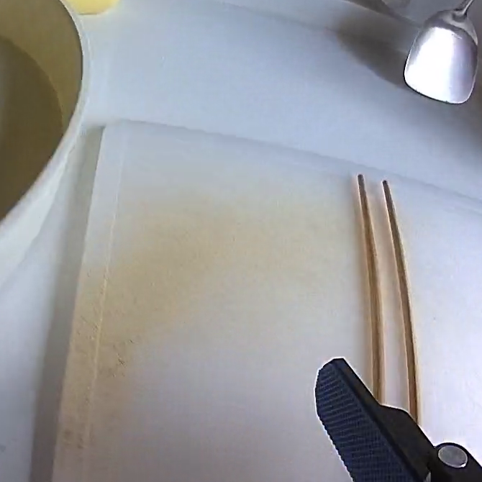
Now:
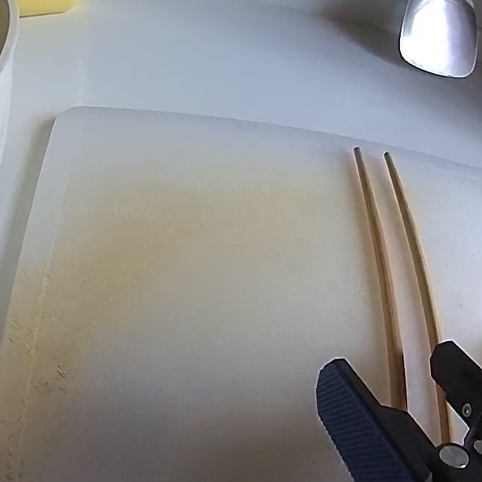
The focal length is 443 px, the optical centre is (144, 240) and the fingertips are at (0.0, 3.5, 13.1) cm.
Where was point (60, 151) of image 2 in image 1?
[110, 161]
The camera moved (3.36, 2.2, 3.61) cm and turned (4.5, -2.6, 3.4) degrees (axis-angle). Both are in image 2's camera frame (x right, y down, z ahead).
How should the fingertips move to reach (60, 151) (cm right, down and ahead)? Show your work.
Same point in image 1: (110, 161)
Lens distortion: small
Without the rotation = (110, 161) rotated by (-4.5, 2.6, -3.4) degrees = (127, 198)
Parallax in x = 127 - 60 = 67 px
Pixels from centre = 127 - 144 = -17 px
Depth = (focal length * move right - pixels from centre * move ahead) / parallax = (443 * 3.36 - (-17) * 3.61) / 67 = (1488.48 - (-61.37)) / 67 = 1549.85 / 67 = 23.1 cm
Right of the camera ~ -4.5 cm
Down from the camera ~ -4.8 cm
Offset = (right, down, depth) - fingertips = (-4.5, -4.8, 23.1) - (0.0, 3.5, 13.1) = (-4.5, -8.3, 10.0) cm
Between the fingers? no
